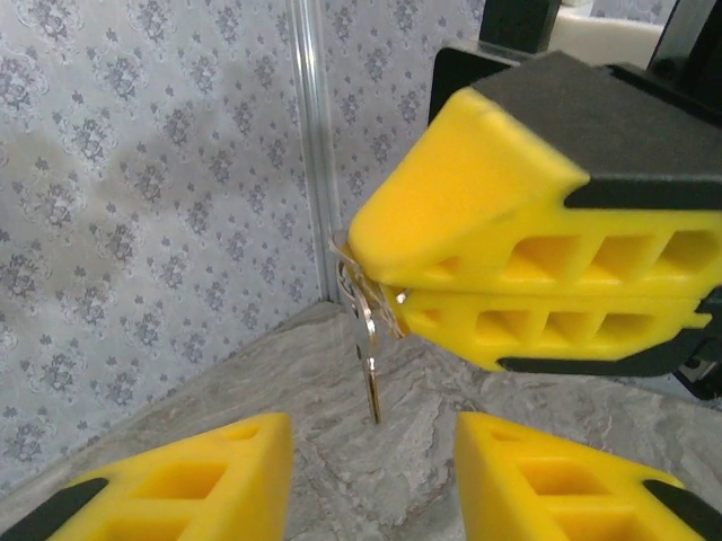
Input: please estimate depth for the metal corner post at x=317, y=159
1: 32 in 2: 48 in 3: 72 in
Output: 1
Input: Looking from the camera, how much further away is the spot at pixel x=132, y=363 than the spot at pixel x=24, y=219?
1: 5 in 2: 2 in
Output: 1
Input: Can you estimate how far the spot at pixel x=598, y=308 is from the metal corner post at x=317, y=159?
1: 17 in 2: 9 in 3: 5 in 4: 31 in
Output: 4
